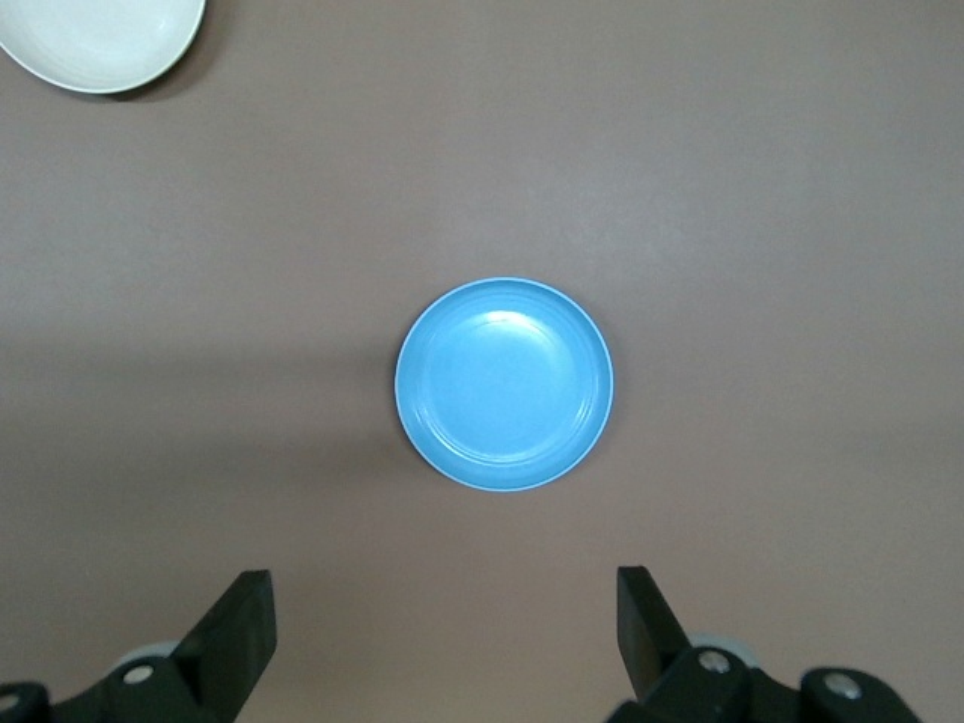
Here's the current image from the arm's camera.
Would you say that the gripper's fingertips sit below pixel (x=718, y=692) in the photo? No.
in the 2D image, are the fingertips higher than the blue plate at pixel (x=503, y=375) No.
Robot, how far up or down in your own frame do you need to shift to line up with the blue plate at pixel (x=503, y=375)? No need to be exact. Around 5mm up, I think.
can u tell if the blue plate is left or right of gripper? right
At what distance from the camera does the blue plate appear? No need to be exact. I'd estimate 543mm.
